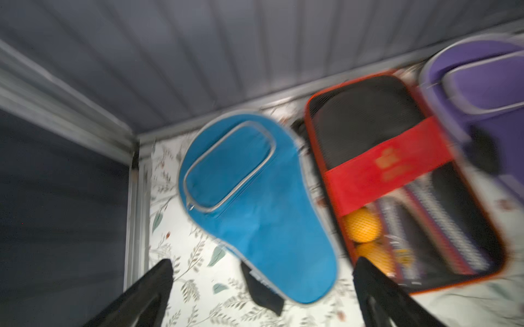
Give the sideways, vertical and forward/back distances from the fingertips to the purple case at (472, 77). Reply in plain English.
12.4 inches to the right, 2.8 inches up and 9.3 inches forward to reach the purple case.
